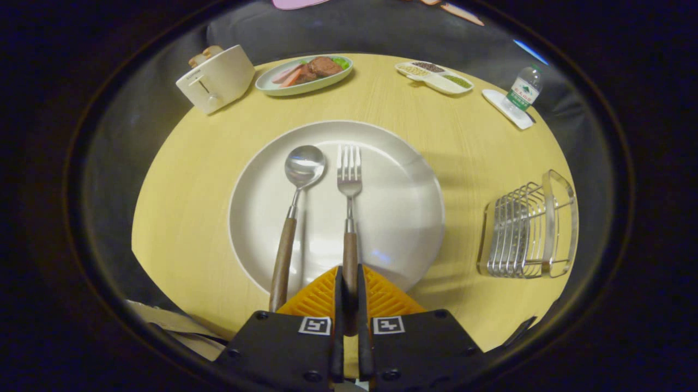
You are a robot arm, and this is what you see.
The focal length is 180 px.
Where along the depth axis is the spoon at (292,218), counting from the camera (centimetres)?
15.1
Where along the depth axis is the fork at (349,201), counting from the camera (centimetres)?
17.1
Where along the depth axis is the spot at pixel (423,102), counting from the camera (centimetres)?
23.5
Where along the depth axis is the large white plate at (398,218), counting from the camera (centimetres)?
16.7
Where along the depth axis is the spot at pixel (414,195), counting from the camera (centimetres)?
17.2
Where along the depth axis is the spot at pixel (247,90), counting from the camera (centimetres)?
28.7
